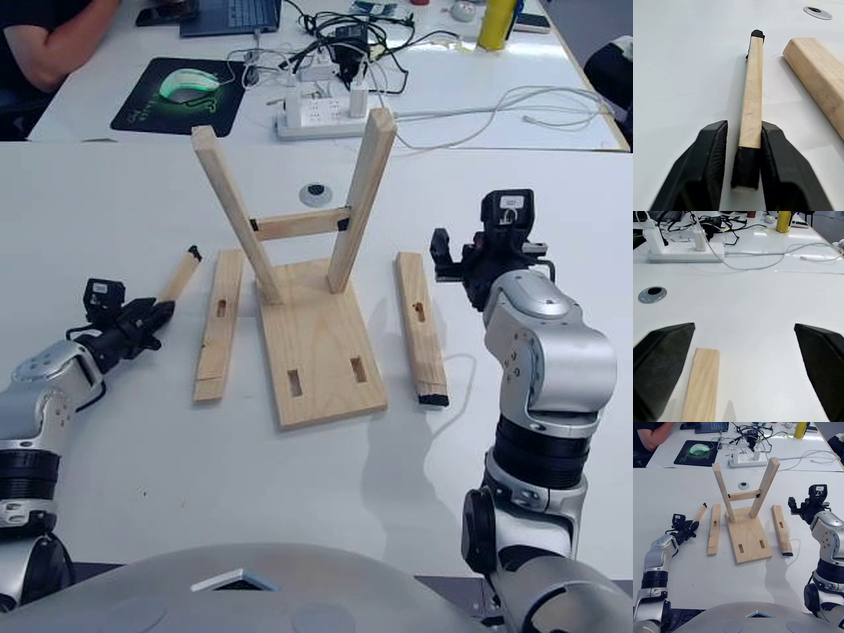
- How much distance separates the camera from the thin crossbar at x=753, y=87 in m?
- 0.103 m.
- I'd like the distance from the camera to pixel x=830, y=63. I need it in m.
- 0.134 m.
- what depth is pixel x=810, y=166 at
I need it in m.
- 0.059 m.
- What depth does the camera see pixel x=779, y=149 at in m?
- 0.062 m.
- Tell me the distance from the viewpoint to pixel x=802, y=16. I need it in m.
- 0.276 m.
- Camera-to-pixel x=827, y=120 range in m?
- 0.117 m.
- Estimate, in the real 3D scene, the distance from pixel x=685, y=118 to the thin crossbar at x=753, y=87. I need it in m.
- 0.057 m.
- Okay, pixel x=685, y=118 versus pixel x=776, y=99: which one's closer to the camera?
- Pixel x=685, y=118.
